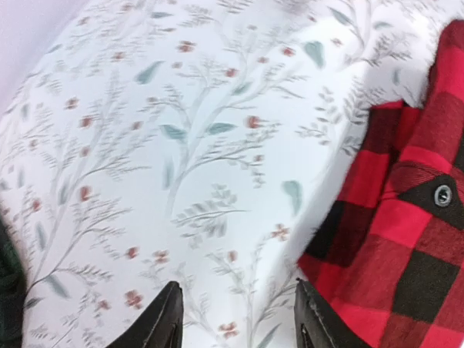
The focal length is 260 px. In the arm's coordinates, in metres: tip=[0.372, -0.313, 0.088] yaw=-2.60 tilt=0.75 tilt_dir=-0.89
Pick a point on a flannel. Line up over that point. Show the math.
Flannel: at (395, 259)
Going straight down, the gripper lands at: (255, 268)
Gap right in the picture ≈ 0.078 m
Gap up in the picture ≈ 0.006 m
Picture right, in the arm's axes = (cos(yaw), sin(yaw)) = (cos(-2.60), sin(-2.60)) = (-0.857, -0.516)
Picture up, in the arm's axes = (-sin(yaw), cos(yaw)) = (0.516, -0.857)
Move = gap right × picture right + gap up × picture up = 0.078 × (-0.857, -0.516) + 0.006 × (0.516, -0.857) = (-0.064, -0.045) m
New position = tip + move = (0.372, -0.313) + (-0.064, -0.045) = (0.308, -0.358) m
Distance to move = √((-0.064)² + (-0.045)²) = 0.078 m
Lined up to begin with (within 0.02 m)? 0.078 ≥ 0.02, so no
